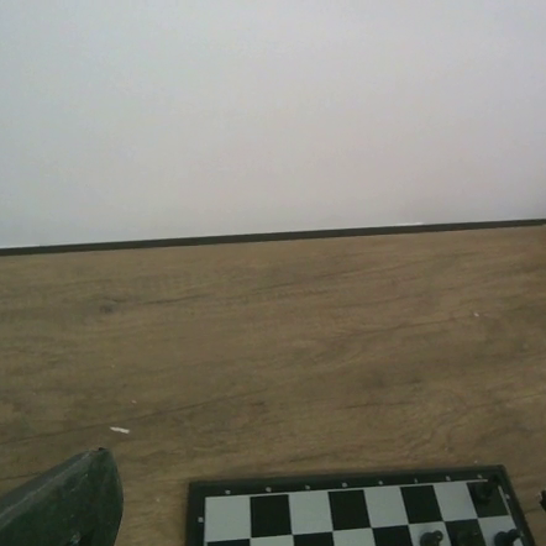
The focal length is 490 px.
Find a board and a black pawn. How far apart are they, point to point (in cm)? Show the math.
Board: pixel (340, 534), depth ≈ 37.4 cm
Black pawn: pixel (504, 540), depth ≈ 38.8 cm
Gap in the image plane ≈ 13.3 cm
Depth gap = 38.8 - 37.4 = 1.4 cm
Total distance = √(gap in the image plane² + depth gap²) = √(13.3² + 1.4²) = 13.4 cm
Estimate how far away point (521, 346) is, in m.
0.596
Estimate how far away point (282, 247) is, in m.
0.630
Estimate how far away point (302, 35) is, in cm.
49.9
